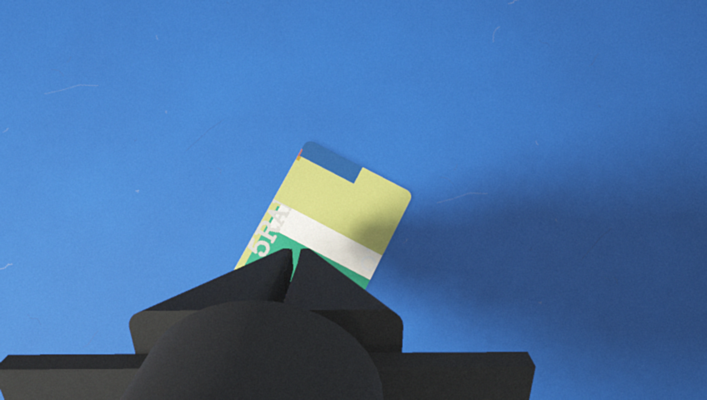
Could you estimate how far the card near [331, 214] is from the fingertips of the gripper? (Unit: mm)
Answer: 36 millimeters
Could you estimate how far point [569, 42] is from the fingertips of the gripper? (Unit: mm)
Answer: 167 millimeters
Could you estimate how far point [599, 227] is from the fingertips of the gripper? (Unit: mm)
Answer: 138 millimeters
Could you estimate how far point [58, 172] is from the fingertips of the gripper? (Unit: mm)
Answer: 117 millimeters
